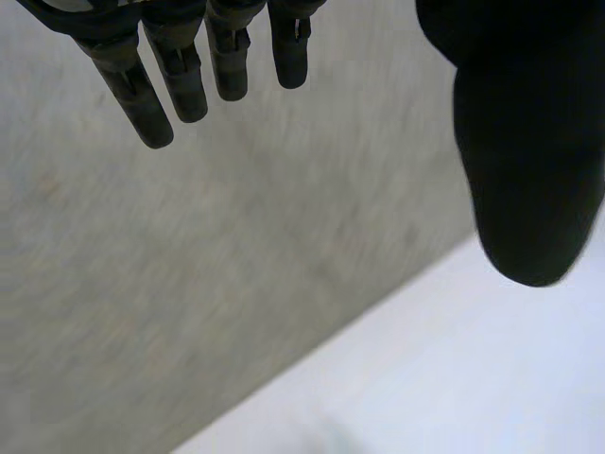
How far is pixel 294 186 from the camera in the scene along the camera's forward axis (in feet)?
2.021

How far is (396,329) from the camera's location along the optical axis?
1.803 ft

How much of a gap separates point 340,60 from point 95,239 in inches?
19.42

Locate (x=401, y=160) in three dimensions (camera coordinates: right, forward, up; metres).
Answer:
(0.180, 0.683, 0.129)

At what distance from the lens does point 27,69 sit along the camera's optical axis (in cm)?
50.1

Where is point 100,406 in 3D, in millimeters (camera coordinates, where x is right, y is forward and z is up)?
(-285, 516, -247)

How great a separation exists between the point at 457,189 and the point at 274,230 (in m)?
0.375

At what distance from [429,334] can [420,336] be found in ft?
0.044

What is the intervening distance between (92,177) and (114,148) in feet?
0.169

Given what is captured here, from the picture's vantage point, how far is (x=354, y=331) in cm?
60.5

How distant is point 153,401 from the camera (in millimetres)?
536

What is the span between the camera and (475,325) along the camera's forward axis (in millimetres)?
475

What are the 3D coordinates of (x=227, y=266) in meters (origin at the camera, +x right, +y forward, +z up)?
(-0.118, 0.578, -0.056)

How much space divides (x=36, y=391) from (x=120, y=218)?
0.255m

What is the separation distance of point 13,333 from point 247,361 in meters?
0.320

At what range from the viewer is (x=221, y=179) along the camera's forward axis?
1.901 ft

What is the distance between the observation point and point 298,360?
60.5 cm

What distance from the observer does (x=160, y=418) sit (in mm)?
537
